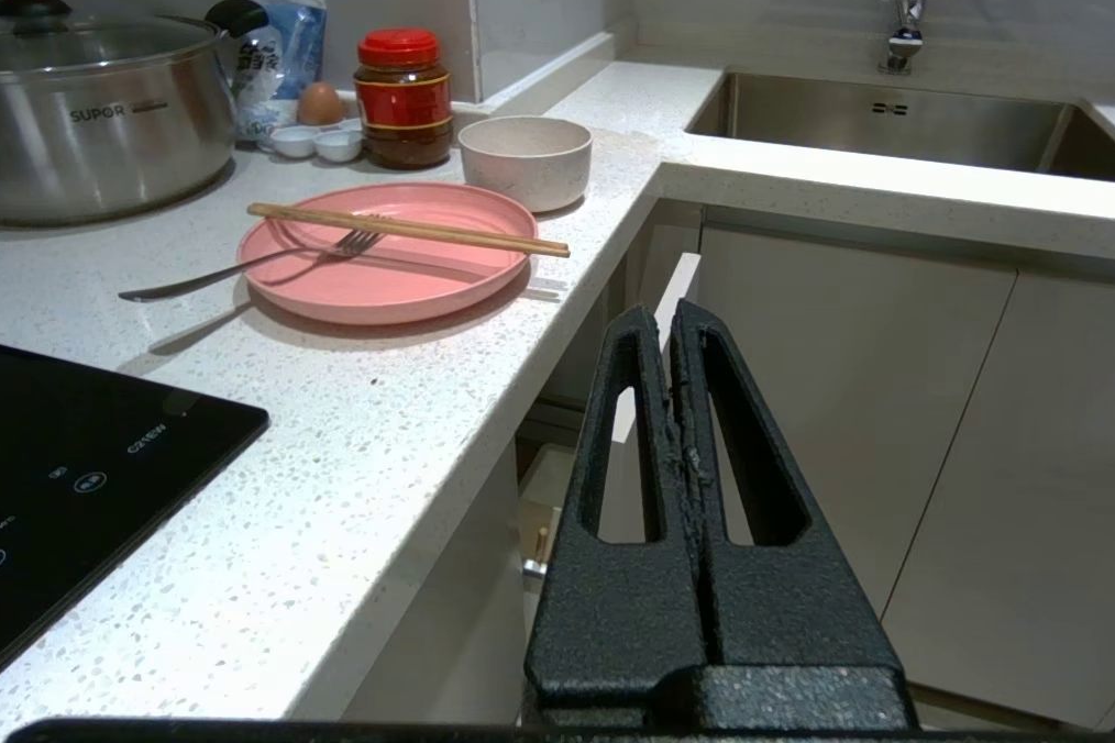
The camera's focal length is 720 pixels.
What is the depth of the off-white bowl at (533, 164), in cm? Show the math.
Actual size ≈ 10.4 cm
Edges: (462, 164), (589, 164)
Size in the image = 589 - 462 = 127 px
Depth = focal length · actual size / size in the image = 720 · 10.4 / 127 = 59.0 cm
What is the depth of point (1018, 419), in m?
0.80
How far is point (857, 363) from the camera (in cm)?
82.4
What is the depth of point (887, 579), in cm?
100.4
